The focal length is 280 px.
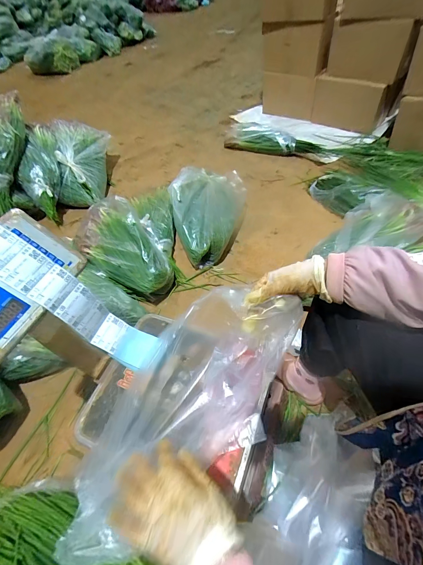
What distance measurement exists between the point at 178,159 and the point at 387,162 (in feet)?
3.36

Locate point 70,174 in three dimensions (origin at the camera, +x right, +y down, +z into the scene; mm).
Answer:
(-672, -514, 1314)

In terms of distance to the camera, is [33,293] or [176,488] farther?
[33,293]

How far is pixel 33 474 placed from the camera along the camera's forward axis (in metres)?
0.70

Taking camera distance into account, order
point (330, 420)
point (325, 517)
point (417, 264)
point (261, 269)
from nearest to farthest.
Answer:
point (417, 264), point (325, 517), point (330, 420), point (261, 269)

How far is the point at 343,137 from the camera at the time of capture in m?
1.43

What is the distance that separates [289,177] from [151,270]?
0.82 meters

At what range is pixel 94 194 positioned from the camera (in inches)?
52.33

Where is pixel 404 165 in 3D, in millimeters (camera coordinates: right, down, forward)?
(843, -511, 1209)

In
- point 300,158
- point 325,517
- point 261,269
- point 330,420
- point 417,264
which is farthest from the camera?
point 300,158

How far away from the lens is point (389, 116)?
4.729 ft

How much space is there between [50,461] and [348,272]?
0.84 metres

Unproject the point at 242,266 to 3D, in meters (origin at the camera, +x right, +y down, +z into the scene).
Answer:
(0.117, -0.062, 1.055)

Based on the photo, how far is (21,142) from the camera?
1.22 meters

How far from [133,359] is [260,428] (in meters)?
0.28

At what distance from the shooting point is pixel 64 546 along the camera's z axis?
1.341 ft

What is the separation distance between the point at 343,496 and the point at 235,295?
1.238 feet

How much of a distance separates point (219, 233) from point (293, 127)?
95.1 centimetres

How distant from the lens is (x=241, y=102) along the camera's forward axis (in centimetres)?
210.6

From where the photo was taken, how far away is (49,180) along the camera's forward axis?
1272 mm

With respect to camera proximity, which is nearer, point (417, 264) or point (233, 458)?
point (417, 264)

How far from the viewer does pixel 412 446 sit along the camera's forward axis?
0.36 metres
